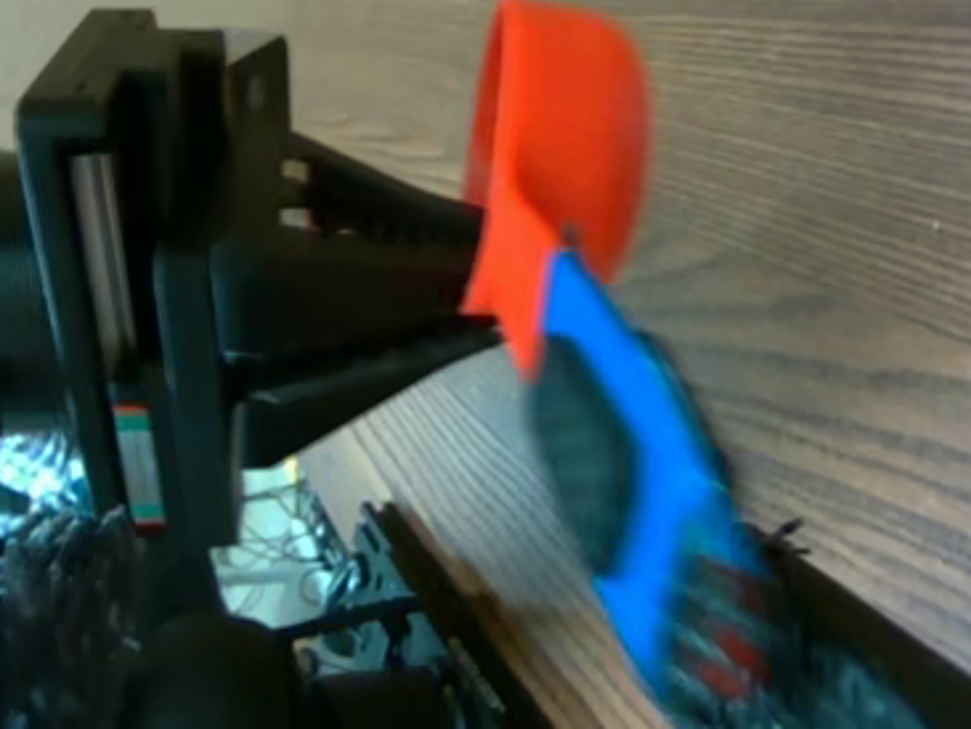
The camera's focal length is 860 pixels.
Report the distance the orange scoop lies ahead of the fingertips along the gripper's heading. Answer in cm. 7.4 centimeters
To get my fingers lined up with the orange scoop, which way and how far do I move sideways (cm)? 2.3 centimeters to the right
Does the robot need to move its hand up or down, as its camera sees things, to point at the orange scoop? Up
